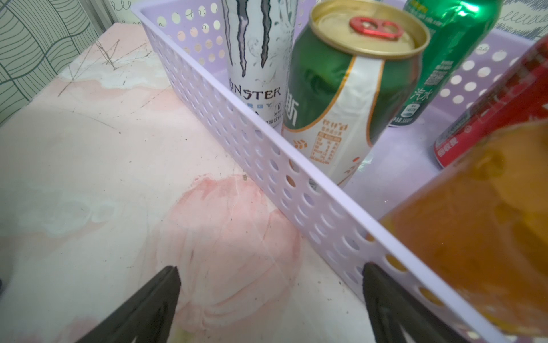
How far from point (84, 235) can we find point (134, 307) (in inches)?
4.61

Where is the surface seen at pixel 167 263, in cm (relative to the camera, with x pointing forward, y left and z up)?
(13.6, 7.3, -6.4)

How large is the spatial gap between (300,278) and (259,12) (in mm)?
167

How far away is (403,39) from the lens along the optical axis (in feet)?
0.29

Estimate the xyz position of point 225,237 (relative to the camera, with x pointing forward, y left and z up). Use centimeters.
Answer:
(14.7, 3.4, -5.0)

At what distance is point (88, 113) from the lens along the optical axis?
21.1cm

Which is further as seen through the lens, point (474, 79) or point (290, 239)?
point (474, 79)

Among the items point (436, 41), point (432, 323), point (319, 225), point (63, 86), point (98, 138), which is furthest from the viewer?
point (63, 86)

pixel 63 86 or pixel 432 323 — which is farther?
pixel 63 86

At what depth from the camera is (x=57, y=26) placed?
290mm

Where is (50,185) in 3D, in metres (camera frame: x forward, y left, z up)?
(0.163, 0.187, -0.015)

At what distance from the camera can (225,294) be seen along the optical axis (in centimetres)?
12.8

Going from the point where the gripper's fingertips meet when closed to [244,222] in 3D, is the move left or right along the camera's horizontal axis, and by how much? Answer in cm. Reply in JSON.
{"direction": "left", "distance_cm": 2.1}

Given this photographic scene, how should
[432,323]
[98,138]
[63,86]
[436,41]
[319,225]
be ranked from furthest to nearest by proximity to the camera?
1. [63,86]
2. [98,138]
3. [436,41]
4. [319,225]
5. [432,323]

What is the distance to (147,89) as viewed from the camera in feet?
0.78

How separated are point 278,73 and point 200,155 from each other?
0.10 meters

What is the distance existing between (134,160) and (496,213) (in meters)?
0.24

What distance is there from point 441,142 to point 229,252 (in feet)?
0.72

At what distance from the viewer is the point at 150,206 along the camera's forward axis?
0.519ft

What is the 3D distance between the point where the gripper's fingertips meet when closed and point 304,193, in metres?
0.04

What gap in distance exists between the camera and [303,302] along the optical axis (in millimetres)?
127

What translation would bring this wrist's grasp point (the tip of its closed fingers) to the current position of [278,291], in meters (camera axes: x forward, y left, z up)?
(0.035, -0.005, -0.028)

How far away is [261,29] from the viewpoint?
5.06 inches

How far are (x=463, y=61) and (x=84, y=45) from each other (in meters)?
0.53

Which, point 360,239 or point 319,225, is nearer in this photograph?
point 360,239

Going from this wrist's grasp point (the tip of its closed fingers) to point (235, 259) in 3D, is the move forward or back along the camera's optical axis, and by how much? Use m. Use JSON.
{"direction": "forward", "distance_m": 0.045}

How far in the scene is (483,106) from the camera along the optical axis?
6.14 inches
